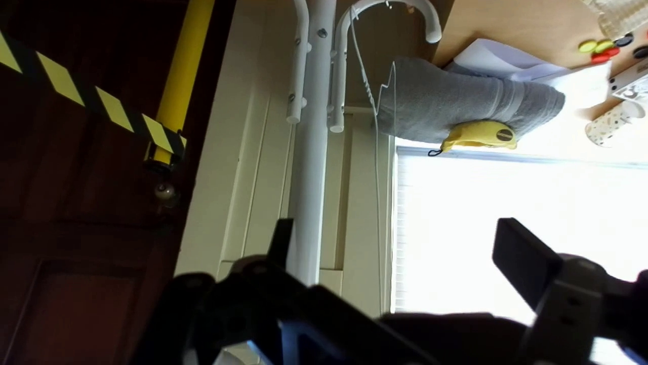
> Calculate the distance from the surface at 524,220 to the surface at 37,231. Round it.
distance from the surface at 524,220 to the surface at 37,231 is roughly 136 cm
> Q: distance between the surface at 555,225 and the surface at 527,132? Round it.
The surface at 555,225 and the surface at 527,132 sit about 30 cm from each other.
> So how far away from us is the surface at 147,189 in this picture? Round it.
From the viewpoint of this photo, the surface at 147,189 is 109 cm away.
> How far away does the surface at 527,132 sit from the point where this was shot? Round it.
The surface at 527,132 appears at a camera distance of 90 cm.
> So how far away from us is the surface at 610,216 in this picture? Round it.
The surface at 610,216 is at a depth of 102 cm.
